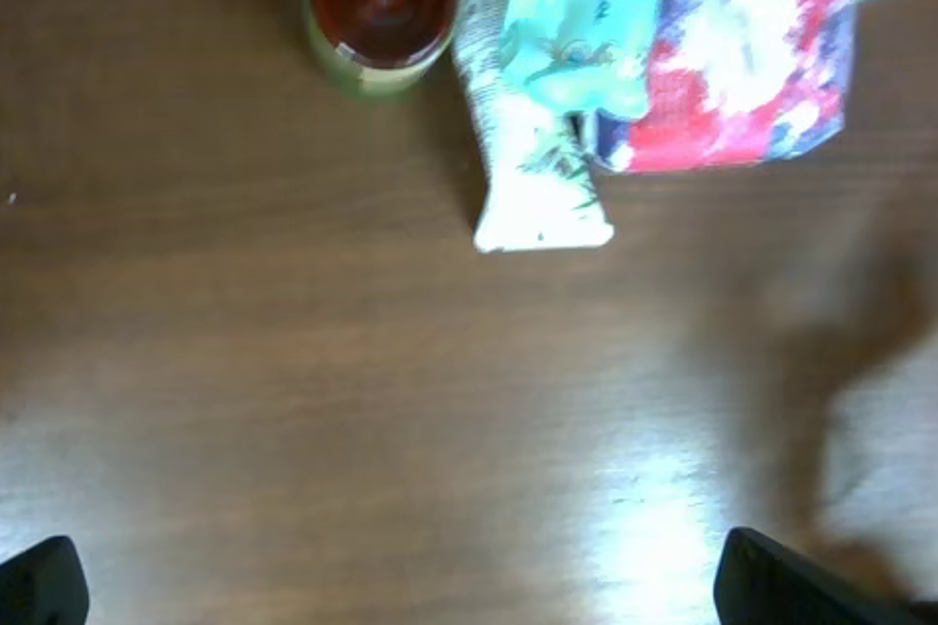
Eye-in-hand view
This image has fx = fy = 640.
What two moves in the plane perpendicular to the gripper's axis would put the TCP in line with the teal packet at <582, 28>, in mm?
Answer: Move 78 mm right and 73 mm up.
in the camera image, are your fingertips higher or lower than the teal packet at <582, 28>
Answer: In the camera image, the fingertips appear lower than the teal packet at <582, 28>.
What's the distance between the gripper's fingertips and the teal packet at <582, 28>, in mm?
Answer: 267 mm from the fingertips.
